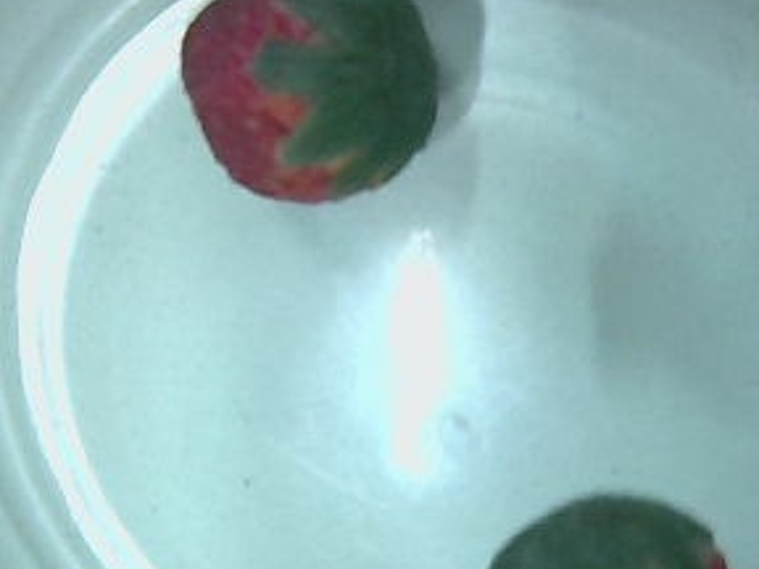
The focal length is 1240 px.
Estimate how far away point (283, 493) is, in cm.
21.0
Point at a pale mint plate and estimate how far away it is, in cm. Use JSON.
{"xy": [755, 241], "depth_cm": 17.7}
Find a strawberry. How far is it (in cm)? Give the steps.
Location: (309, 64)
Endpoints: (201, 127), (426, 37)
Size in pixels = sqrt((426 - 201)^2 + (127 - 37)^2) = 242 px
Physical size ≈ 3.1 cm
Depth = focal length * physical size / size in pixels = 1240 * 3.1 / 242 = 15.9 cm
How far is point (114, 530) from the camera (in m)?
0.217
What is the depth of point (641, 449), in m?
0.196
